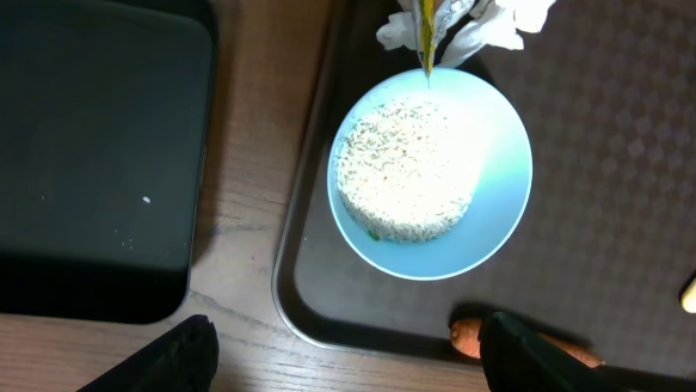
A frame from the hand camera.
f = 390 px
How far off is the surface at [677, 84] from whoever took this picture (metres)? 0.283 m.
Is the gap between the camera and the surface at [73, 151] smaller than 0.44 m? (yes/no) Yes.
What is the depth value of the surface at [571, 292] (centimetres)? 29.7 cm.
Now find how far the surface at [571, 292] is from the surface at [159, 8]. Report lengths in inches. 13.6 in.
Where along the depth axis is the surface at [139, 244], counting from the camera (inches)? 9.6 in.
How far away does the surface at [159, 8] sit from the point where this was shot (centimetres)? 22.7 cm.
